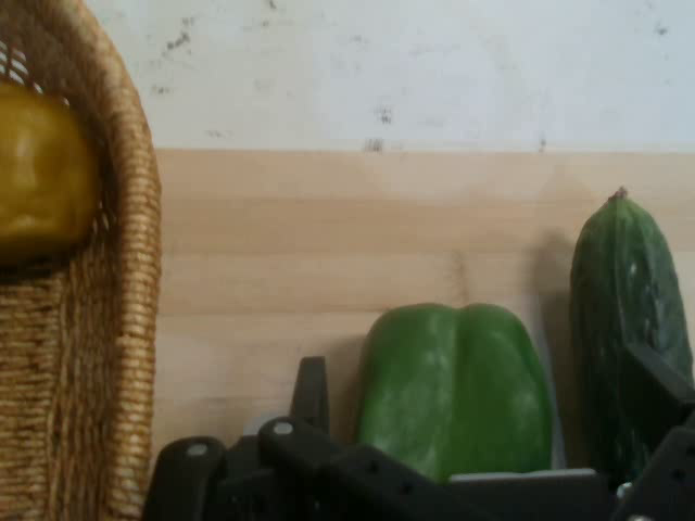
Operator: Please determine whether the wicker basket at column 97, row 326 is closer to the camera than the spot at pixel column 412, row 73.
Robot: Yes
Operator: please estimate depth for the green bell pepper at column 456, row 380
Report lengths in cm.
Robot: 20.5 cm
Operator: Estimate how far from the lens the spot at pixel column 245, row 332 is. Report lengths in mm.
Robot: 254 mm
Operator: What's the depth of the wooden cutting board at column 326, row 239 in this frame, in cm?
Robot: 27.0 cm
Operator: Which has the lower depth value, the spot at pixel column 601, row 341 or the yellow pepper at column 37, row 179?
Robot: The yellow pepper at column 37, row 179
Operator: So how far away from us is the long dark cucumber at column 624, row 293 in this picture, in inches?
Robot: 9.1 in
